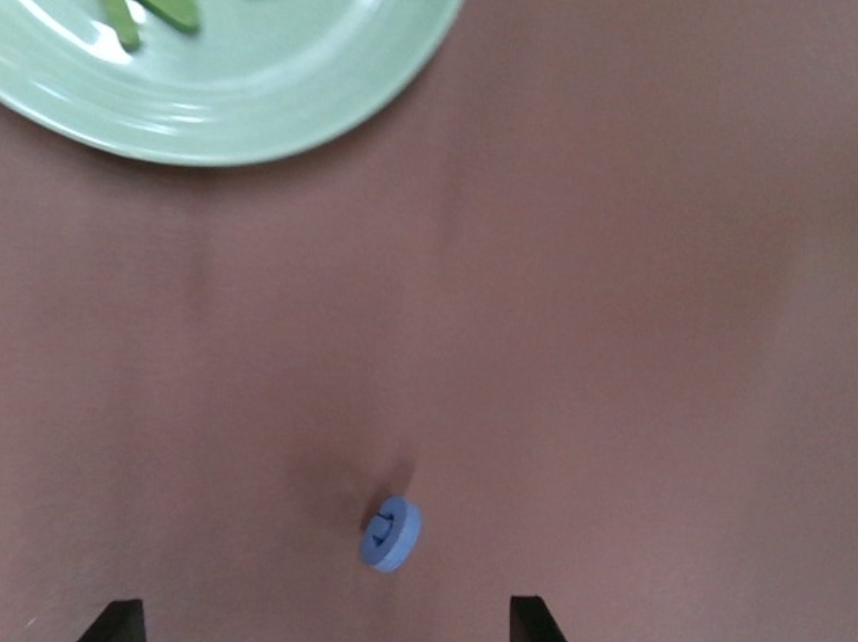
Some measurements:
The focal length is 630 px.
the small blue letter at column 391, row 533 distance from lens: 25 centimeters
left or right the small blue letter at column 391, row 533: Right
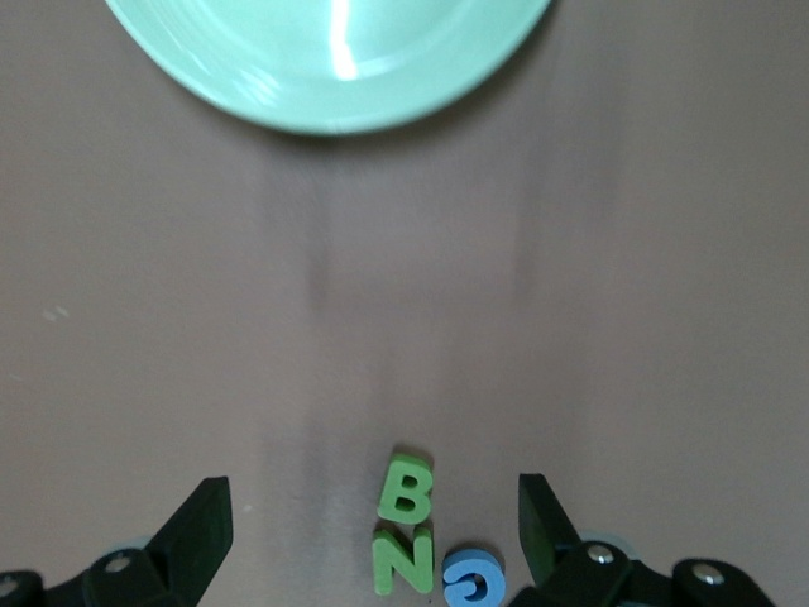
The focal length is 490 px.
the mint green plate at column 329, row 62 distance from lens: 21 centimeters
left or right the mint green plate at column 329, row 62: Left
